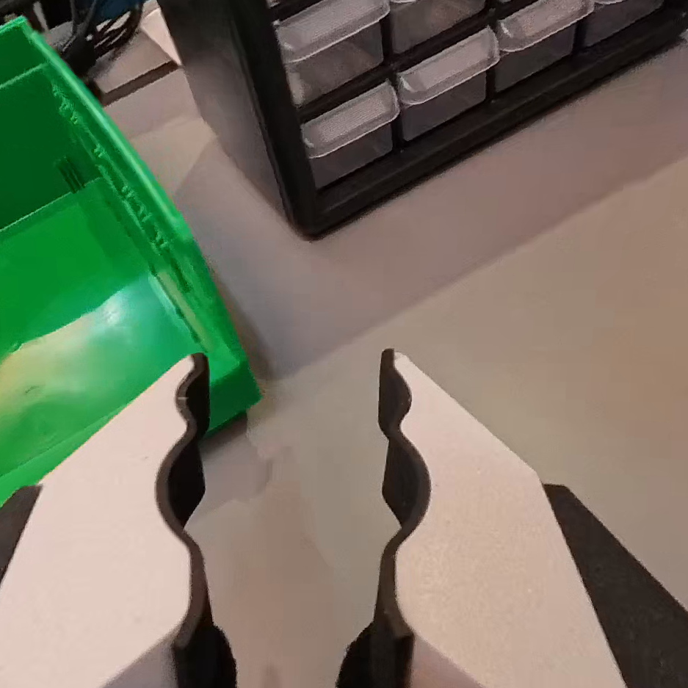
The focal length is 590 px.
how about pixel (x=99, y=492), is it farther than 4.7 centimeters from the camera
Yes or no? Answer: Yes.
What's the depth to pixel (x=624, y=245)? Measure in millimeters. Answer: 298
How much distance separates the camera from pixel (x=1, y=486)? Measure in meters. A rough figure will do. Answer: 0.21
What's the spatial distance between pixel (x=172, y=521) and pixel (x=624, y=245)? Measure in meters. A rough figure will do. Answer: 0.27
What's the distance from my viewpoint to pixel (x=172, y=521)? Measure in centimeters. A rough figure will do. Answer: 8
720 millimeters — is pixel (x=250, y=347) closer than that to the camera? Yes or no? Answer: Yes.
